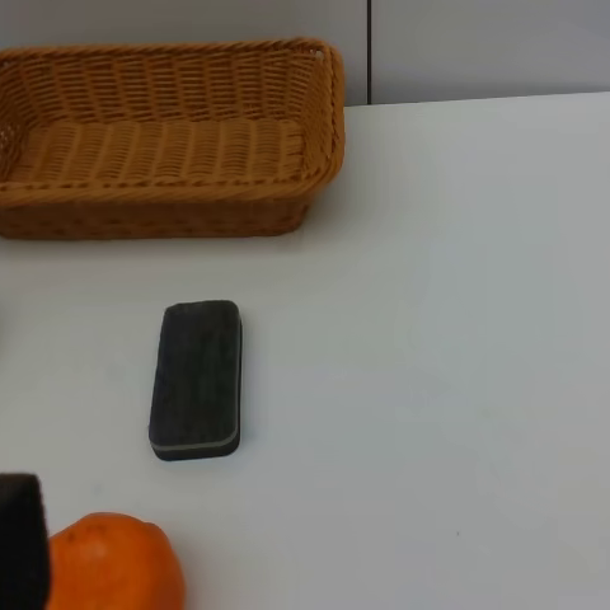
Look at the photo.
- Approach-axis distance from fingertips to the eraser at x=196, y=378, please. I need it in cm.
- 30.2 cm
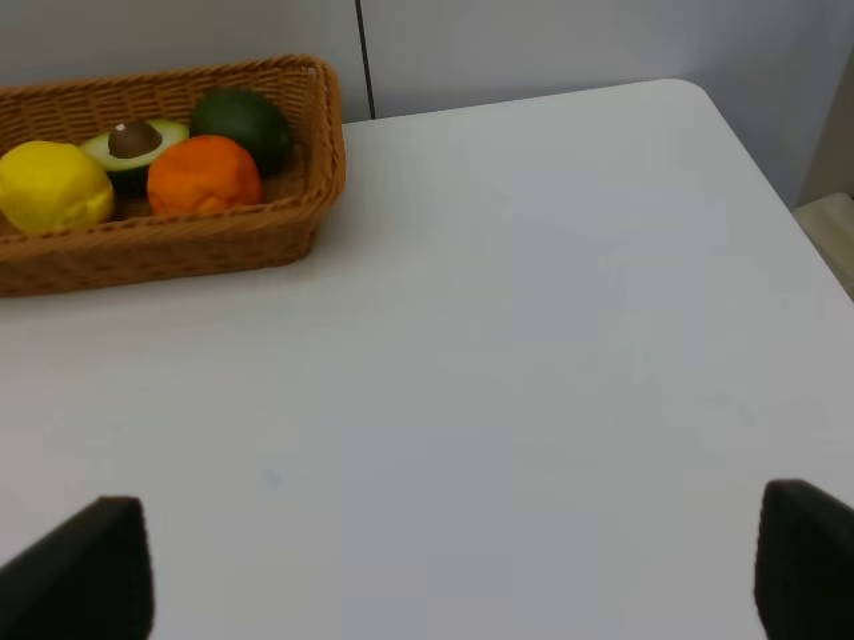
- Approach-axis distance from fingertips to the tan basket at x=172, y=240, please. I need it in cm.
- 37.2 cm
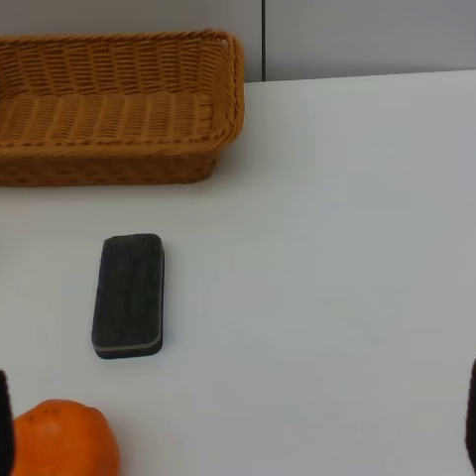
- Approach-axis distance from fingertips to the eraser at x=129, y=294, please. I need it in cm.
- 30.3 cm
